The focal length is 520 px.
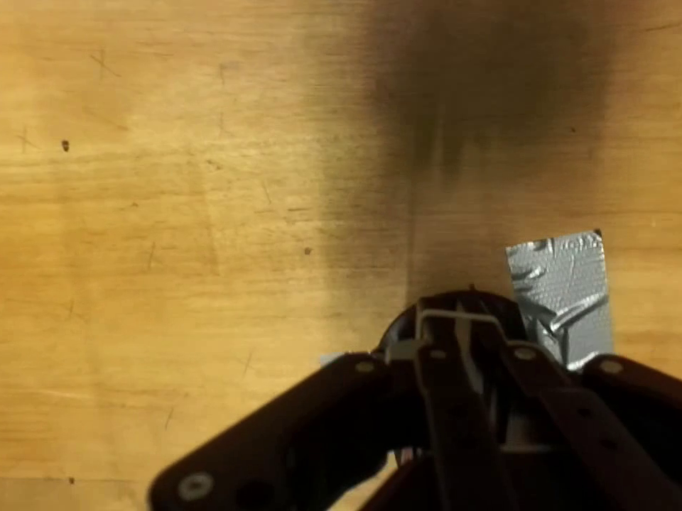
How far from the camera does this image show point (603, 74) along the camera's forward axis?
0.242 metres

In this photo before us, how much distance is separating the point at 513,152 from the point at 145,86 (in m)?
0.191

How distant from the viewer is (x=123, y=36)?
10.53 inches

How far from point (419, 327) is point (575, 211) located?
155 mm

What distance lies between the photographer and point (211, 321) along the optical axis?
312mm

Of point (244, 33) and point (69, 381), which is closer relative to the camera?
point (244, 33)

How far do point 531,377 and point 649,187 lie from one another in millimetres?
188

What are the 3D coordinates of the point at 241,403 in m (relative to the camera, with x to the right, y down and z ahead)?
(-0.062, 0.093, 0.328)

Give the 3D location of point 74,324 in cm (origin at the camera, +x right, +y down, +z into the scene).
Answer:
(-16.3, 4.3, 32.5)

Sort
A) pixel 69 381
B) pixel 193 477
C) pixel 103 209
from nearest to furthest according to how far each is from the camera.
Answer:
pixel 193 477, pixel 103 209, pixel 69 381

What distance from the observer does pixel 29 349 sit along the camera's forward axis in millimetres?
335

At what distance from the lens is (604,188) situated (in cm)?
25.8

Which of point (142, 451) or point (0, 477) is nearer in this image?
point (142, 451)

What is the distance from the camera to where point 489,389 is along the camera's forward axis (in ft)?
0.447

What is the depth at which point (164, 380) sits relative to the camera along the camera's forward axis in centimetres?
33.0

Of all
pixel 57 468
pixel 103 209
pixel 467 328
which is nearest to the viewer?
pixel 467 328

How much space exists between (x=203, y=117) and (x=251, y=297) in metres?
0.102

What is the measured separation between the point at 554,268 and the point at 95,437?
30.9 cm

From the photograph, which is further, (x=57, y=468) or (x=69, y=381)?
(x=57, y=468)

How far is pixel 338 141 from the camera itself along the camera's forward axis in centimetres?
26.9

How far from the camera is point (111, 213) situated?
0.299 metres

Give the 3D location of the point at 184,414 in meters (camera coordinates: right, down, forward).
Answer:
(-0.100, 0.102, 0.336)

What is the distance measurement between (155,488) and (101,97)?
0.248 m
